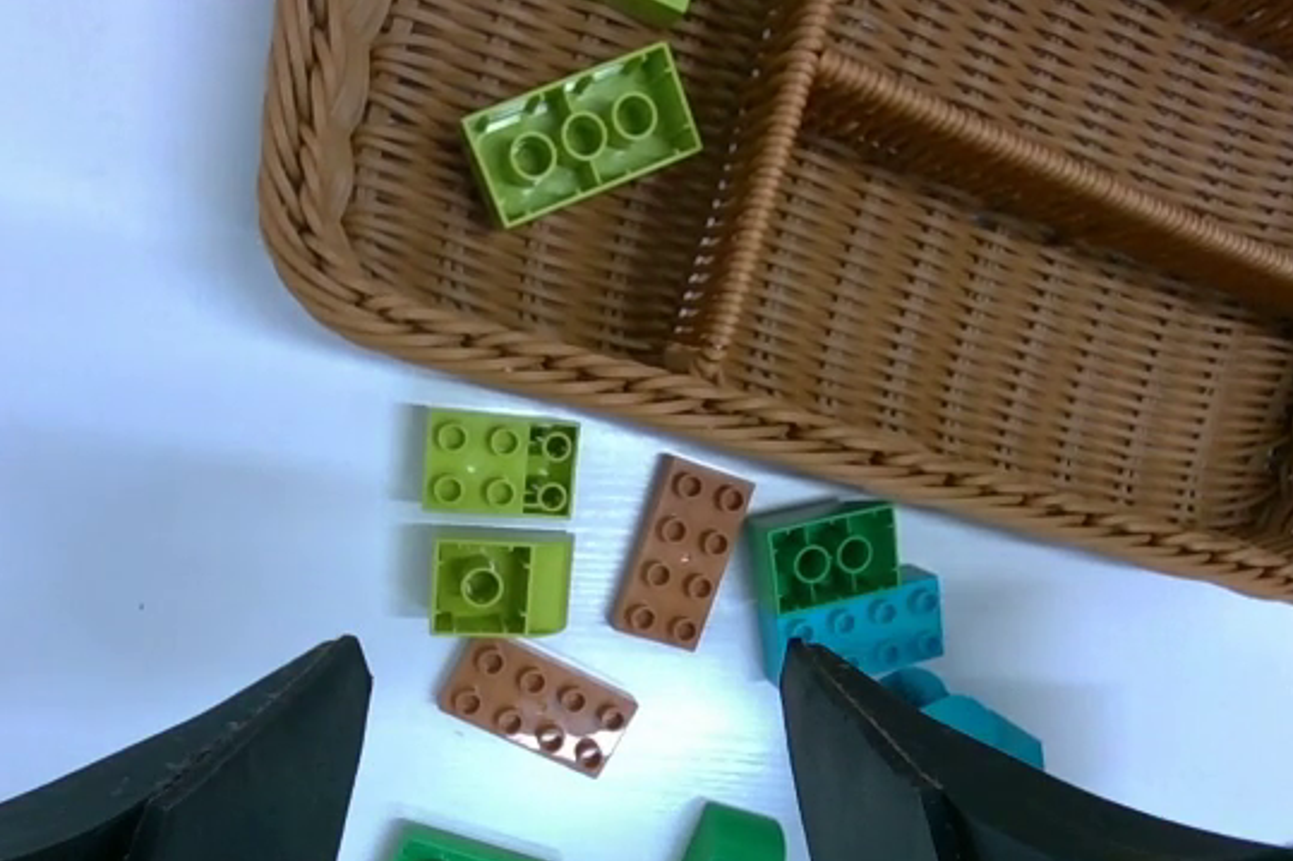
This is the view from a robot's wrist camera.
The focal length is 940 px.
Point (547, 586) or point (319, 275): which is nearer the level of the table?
Point (547, 586)

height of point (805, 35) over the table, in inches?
2.3 inches

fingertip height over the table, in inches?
6.7 inches

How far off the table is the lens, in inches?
12.2 inches

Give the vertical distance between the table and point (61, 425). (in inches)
0.0 inches

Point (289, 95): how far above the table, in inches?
2.4 inches

